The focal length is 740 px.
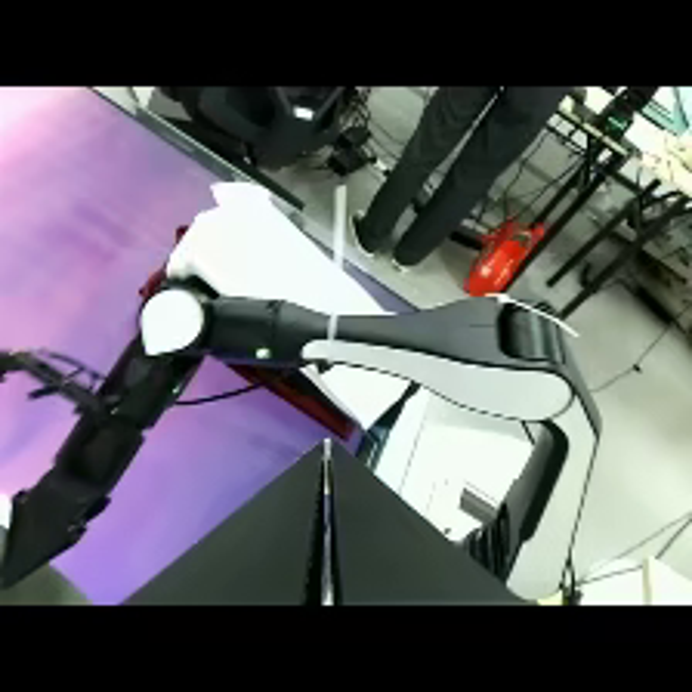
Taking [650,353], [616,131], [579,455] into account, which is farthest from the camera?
[650,353]

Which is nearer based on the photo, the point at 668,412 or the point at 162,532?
the point at 162,532

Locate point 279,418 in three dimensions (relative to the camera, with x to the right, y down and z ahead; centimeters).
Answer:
(-5.3, 7.6, 92.1)

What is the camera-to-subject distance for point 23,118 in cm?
106.5

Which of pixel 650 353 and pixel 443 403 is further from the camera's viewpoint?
pixel 650 353

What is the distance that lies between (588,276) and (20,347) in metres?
3.141

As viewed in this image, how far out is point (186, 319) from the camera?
1.716 ft

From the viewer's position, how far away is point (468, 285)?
9.301 feet

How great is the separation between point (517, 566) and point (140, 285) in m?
0.568

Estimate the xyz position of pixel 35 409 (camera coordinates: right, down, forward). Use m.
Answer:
(-0.297, 0.054, 0.769)

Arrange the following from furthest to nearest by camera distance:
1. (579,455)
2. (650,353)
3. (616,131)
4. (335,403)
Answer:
1. (650,353)
2. (616,131)
3. (335,403)
4. (579,455)

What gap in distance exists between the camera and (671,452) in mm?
2866

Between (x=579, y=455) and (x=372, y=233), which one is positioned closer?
(x=579, y=455)

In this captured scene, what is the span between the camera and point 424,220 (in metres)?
2.447

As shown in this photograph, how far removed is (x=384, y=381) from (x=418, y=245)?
1.640 meters

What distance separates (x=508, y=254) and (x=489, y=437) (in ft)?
5.763

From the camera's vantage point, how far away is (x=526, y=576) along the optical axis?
0.717m

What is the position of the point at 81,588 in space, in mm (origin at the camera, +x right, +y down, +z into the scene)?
(-218, 210, 673)

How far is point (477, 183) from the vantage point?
2.268 meters

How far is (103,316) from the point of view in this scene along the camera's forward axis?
894 millimetres

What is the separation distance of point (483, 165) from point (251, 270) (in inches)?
59.29

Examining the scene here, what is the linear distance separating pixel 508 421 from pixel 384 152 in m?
2.405

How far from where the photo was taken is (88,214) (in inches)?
39.17
